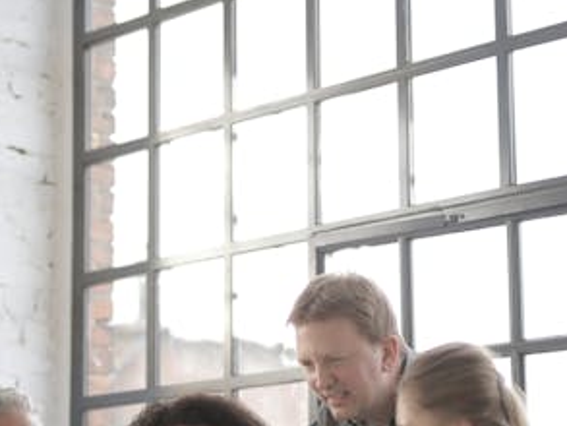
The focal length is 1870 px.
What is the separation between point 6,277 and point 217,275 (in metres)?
0.78

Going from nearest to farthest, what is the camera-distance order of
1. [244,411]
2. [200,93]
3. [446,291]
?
1. [244,411]
2. [446,291]
3. [200,93]

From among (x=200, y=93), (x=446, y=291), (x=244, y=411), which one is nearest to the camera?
(x=244, y=411)

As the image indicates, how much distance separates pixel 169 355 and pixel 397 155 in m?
1.13

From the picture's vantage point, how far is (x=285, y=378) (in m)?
5.32

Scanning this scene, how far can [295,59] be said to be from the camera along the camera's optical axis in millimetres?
5500

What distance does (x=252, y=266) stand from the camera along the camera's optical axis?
5.53m

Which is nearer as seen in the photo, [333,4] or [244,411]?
[244,411]

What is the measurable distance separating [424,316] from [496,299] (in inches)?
10.5

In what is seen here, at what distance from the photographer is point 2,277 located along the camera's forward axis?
600 centimetres

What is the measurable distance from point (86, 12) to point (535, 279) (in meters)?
2.25

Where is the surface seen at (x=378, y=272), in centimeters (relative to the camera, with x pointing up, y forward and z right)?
(-16, 509, 26)

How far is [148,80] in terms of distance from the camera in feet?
19.7

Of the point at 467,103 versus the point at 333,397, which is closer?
the point at 333,397

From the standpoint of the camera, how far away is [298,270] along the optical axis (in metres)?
5.37

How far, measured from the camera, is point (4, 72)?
241 inches

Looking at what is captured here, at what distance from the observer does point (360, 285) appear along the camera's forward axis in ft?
12.3

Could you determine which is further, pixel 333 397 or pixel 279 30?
pixel 279 30

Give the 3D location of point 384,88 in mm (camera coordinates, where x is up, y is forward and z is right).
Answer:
(346, 5189, 279)

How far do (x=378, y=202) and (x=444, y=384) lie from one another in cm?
204

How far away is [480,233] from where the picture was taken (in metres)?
4.80

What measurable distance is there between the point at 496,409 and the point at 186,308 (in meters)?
2.71

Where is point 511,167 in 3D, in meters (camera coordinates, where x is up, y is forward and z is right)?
(0.11, 4.73, 0.58)
